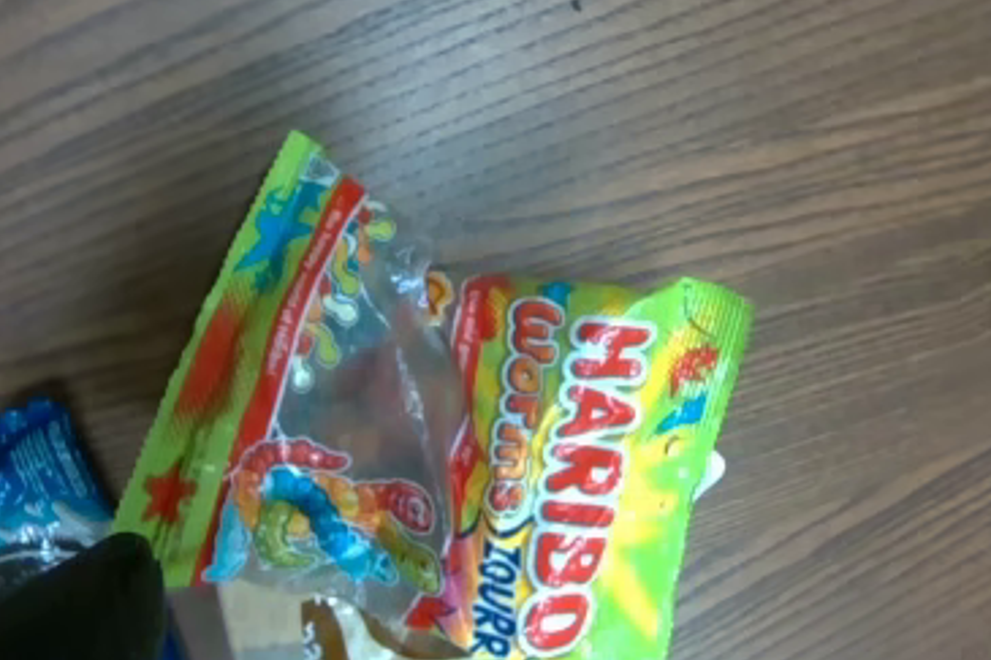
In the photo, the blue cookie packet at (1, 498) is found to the left of the gripper.
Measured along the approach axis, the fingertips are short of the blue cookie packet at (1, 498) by fifteen centimetres.
